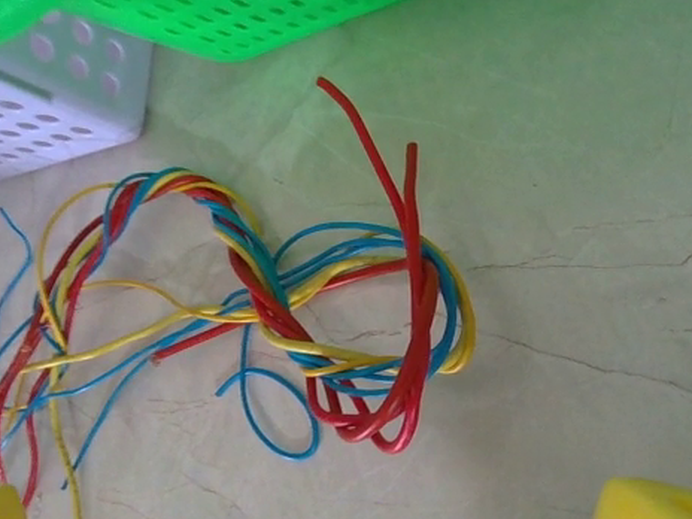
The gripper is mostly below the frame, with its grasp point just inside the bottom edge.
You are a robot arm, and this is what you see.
Prompt: From the tips of the fingers, how far is it to the loose tails at (39,381)? No need to be exact.
Response: 21 centimeters

